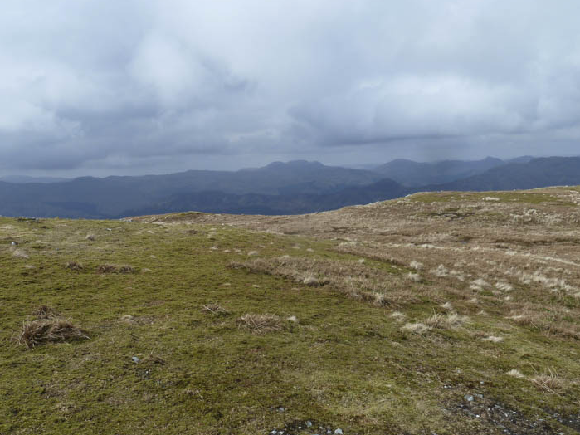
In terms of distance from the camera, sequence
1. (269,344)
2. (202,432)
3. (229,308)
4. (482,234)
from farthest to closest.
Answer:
(482,234) > (229,308) > (269,344) > (202,432)

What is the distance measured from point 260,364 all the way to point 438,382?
16.5 feet

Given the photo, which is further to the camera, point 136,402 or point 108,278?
point 108,278

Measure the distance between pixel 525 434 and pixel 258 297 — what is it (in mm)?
10243

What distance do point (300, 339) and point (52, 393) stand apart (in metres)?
6.90

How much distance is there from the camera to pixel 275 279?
18.3m

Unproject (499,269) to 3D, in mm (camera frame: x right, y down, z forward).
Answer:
(17225, 4310, 26770)

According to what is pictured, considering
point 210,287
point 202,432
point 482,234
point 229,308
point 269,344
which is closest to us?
point 202,432

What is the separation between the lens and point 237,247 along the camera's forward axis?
25754mm

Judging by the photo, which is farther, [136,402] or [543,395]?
[543,395]

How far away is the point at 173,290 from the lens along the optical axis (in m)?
14.4

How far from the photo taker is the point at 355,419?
703cm

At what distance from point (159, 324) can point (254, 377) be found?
432 centimetres

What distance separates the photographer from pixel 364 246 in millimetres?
33548

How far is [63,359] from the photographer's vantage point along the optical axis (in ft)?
27.1

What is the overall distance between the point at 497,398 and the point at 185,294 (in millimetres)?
11575

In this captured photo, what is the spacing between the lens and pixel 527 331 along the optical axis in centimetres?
1488

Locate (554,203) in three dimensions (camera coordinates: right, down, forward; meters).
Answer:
(62.34, -3.15, 76.48)

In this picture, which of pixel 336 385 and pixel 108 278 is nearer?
pixel 336 385

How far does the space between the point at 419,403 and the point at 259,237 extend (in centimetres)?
2575

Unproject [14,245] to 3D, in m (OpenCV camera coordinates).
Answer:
(-16.58, 1.70, 18.94)

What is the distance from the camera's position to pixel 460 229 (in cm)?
5840

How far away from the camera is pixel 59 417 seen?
6.30 m
